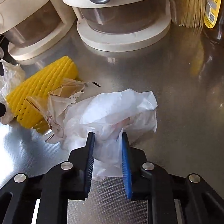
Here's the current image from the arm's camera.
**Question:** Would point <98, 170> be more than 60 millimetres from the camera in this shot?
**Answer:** Yes.

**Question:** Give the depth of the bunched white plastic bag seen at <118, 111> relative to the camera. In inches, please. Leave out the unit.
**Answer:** 4.1

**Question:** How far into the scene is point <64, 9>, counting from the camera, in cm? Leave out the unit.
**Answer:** 20.5

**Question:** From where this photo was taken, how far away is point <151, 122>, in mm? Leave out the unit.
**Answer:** 120

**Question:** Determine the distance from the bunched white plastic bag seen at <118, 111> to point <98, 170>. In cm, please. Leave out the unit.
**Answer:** 5.1

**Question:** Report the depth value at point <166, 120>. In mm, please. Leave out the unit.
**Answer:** 149

